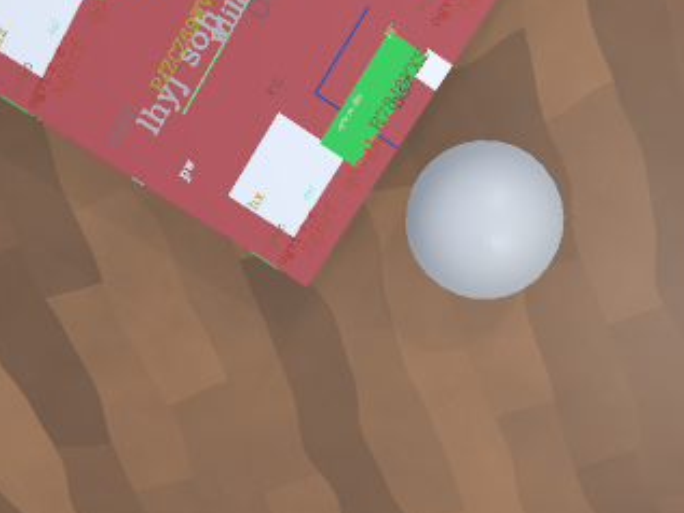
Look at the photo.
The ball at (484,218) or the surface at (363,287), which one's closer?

Pretty sure it's the ball at (484,218).

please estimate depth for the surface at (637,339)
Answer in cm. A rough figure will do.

Depth: 37 centimeters.

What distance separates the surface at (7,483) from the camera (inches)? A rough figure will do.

It's about 16 inches away.

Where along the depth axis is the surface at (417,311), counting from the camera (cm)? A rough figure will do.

Approximately 38 centimeters.

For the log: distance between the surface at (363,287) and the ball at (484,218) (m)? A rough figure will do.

Roughly 0.08 meters.

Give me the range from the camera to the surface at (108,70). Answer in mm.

Approximately 327 millimeters.

